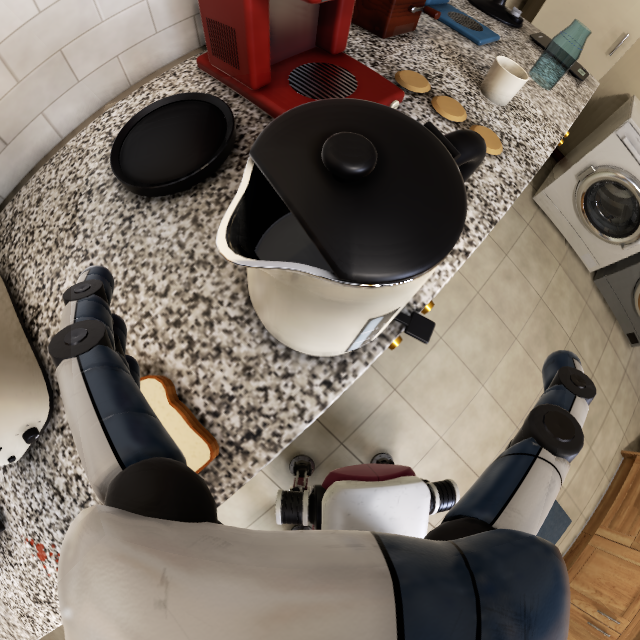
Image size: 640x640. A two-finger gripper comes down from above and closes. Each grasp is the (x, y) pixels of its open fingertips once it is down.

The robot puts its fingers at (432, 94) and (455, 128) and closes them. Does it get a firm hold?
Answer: Yes

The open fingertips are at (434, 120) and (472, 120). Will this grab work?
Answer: No

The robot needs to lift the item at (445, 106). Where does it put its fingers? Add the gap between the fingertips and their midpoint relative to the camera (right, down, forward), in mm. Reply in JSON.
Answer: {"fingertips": [[439, 94], [462, 130]], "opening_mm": 89, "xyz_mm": [216, -345, 416]}

